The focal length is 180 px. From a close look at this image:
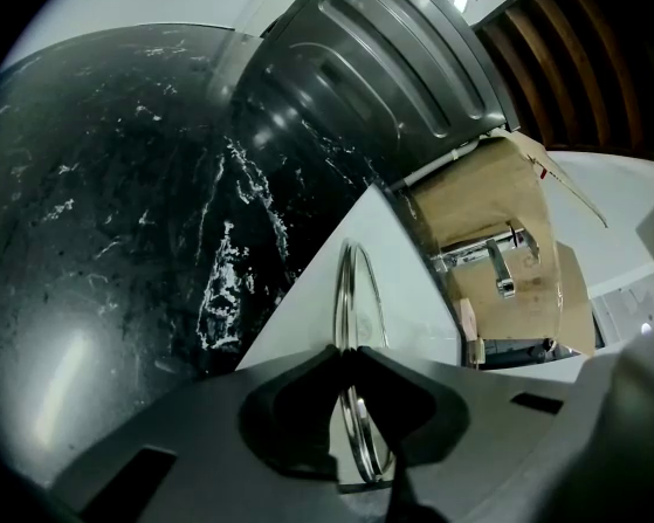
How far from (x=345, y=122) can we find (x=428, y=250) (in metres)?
0.24

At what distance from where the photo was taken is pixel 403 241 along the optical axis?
0.923 feet

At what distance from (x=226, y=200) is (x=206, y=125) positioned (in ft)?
0.17

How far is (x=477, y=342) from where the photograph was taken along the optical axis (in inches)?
15.91

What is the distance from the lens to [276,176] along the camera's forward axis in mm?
101

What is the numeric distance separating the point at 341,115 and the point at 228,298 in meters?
0.26

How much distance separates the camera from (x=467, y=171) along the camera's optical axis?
0.30 metres

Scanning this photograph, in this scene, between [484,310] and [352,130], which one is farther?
[484,310]

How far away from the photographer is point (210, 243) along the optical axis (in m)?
0.07

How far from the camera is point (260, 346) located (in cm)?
7.6

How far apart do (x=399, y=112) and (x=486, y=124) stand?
0.668 ft

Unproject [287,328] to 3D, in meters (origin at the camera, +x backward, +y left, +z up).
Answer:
(-0.093, 0.022, -0.036)

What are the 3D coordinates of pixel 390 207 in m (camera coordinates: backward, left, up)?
(-0.260, -0.098, 0.085)

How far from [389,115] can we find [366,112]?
5.2 cm

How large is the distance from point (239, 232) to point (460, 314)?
459mm

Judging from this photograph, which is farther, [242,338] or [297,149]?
[297,149]

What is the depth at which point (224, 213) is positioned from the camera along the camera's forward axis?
0.244 feet

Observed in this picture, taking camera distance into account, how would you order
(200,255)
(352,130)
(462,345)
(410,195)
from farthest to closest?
(462,345)
(410,195)
(352,130)
(200,255)

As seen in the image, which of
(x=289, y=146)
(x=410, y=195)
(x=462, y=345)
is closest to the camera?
(x=289, y=146)

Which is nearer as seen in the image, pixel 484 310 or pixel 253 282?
pixel 253 282

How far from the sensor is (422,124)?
1.010ft

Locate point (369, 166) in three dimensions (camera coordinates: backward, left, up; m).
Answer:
(-0.202, -0.051, 0.120)

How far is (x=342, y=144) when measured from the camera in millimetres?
172
